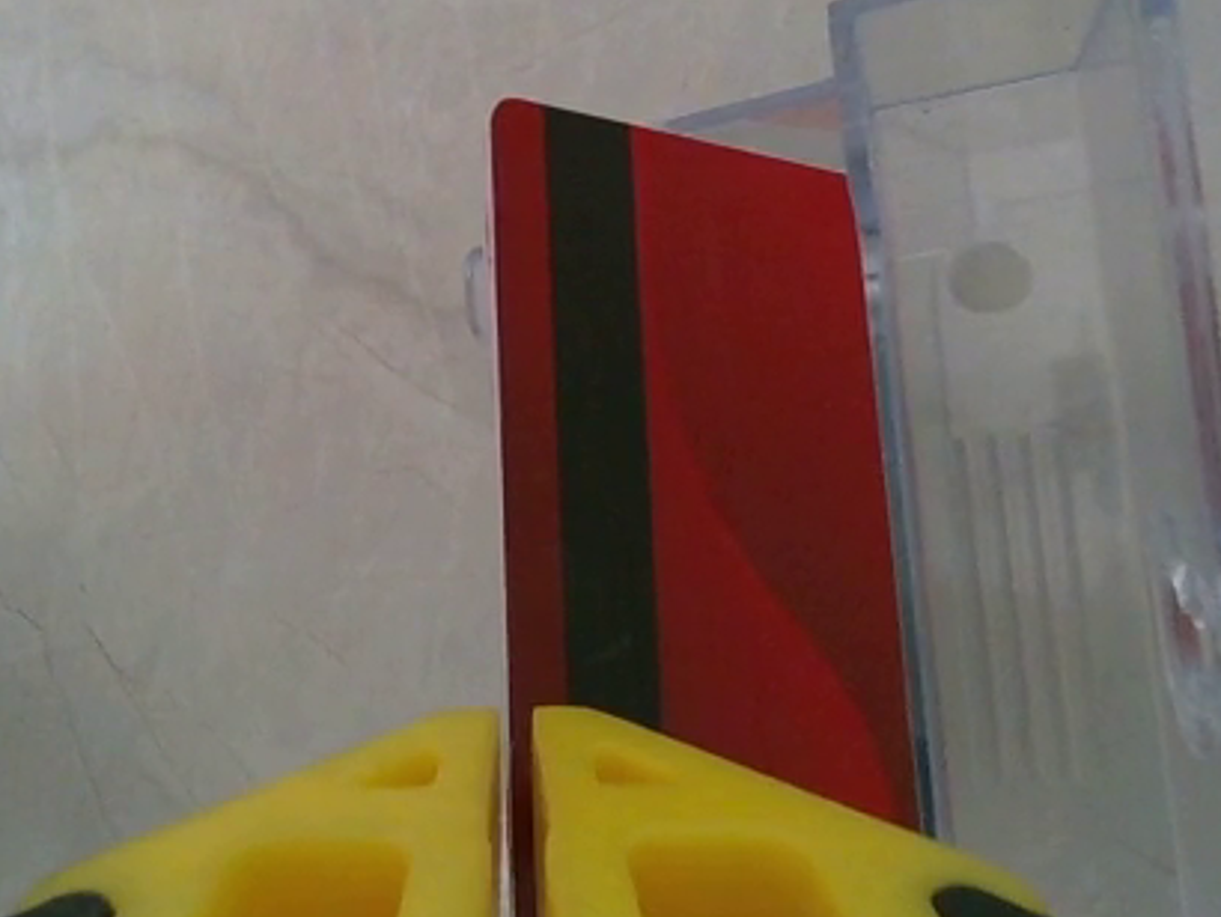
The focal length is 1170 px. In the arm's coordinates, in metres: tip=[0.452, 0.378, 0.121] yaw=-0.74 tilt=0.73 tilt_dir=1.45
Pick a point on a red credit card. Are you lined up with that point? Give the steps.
Red credit card: pixel (698, 549)
Where the gripper would land if lowered straight down: (815, 616)
Offset right in the picture: about 0.008 m (measured in the arm's xy plane; from this camera angle, the point appears left of the landing spot)
Offset up in the picture: about 0.017 m
Picture right, in the arm's axes = (cos(yaw), sin(yaw)) = (cos(-0.74), sin(-0.74)) = (0.738, -0.674)
Picture up, in the arm's axes = (-sin(yaw), cos(yaw)) = (0.674, 0.738)
Move = offset right * picture right + offset up * picture up = 0.008 * (0.738, -0.674) + 0.017 * (0.674, 0.738) = (0.017, 0.007) m
Goal = tip + move = (0.452, 0.378) + (0.017, 0.007) = (0.469, 0.385) m
Length of the move = sqrt(0.017^2 + 0.007^2) = 0.018 m
Lined up (within 0.02 m)? 0.018 < 0.02, so yes
